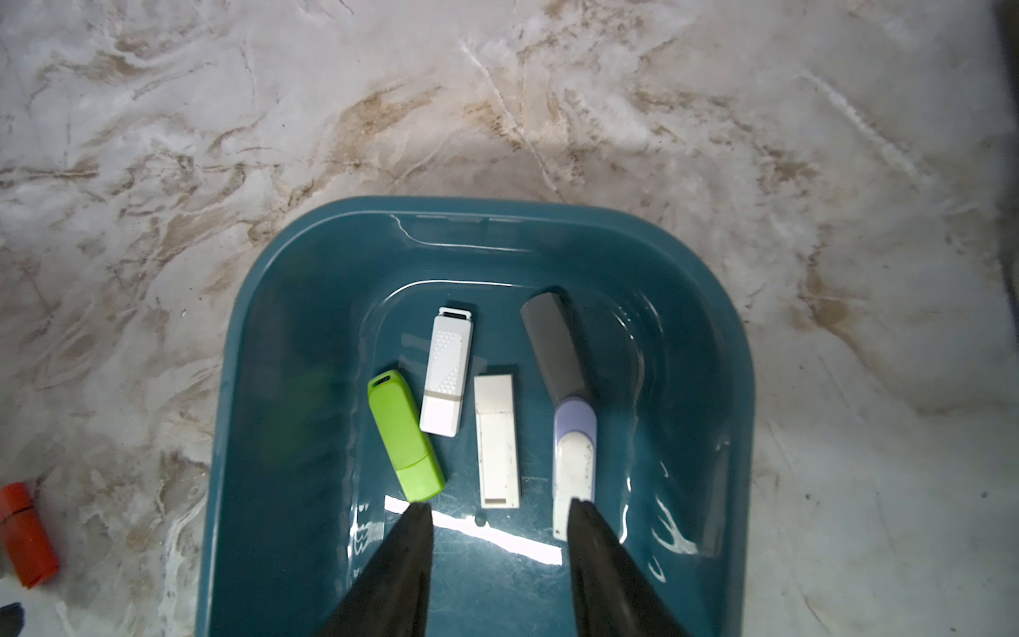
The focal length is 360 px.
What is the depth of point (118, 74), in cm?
21.0
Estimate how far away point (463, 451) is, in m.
0.17
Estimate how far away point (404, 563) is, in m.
0.07
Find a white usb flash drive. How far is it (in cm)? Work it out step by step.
Location: (451, 328)
Endpoints: (427, 369), (465, 374)
Span in the image = sqrt((465 - 427)^2 + (374 - 369)^2) = 38 px
Physical span: about 1.8 cm
Distance = focal length * physical span / span in the image = 360 * 1.8 / 38 = 17.1 cm
